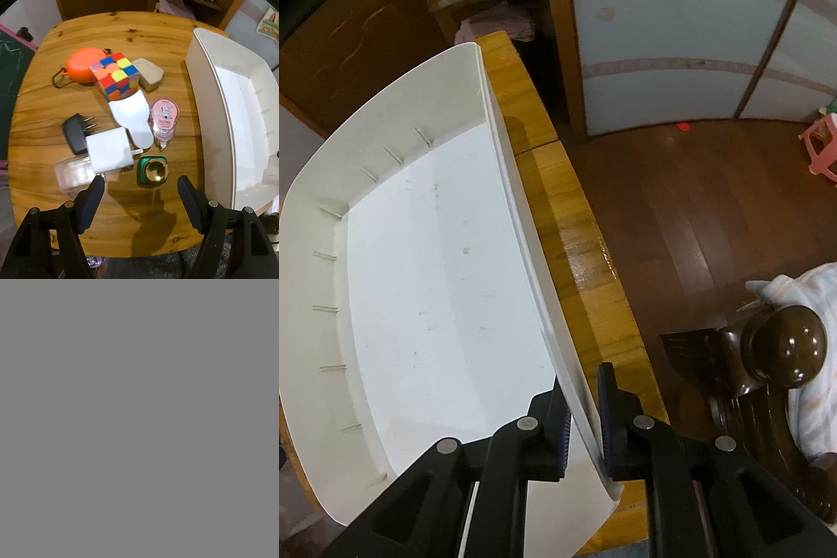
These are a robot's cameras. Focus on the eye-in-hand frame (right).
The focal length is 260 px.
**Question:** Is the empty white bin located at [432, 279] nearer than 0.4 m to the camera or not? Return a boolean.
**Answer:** True

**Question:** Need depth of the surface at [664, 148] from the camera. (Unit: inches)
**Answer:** The depth is 35.3 in.

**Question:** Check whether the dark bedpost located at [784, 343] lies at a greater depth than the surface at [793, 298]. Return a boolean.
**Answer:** False

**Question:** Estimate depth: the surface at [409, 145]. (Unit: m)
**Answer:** 0.202 m.

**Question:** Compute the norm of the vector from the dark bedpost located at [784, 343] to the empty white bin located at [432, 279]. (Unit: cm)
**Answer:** Around 37.1 cm, point to point.

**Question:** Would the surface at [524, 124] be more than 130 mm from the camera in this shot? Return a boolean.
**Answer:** True

